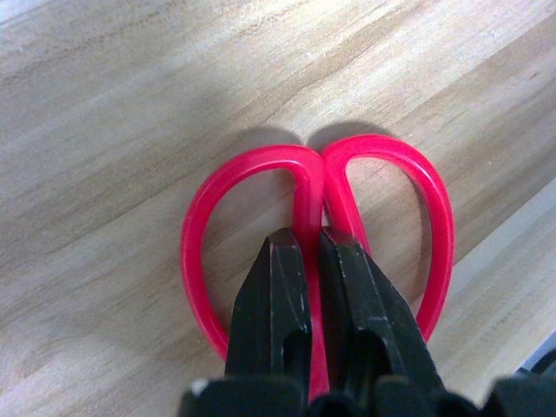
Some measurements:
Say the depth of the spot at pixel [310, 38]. About 108 mm.
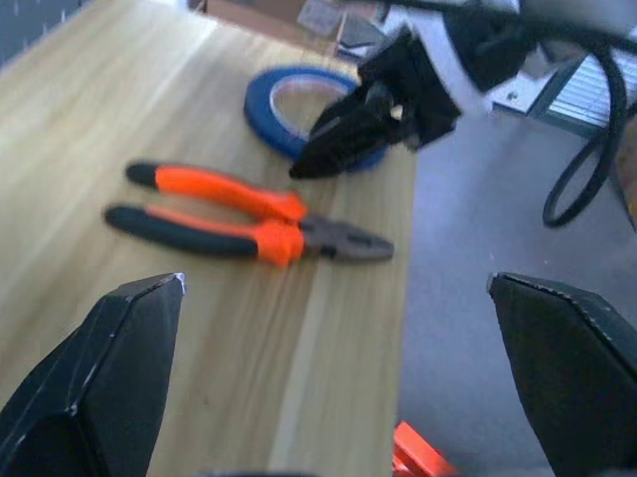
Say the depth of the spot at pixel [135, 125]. About 301 mm.
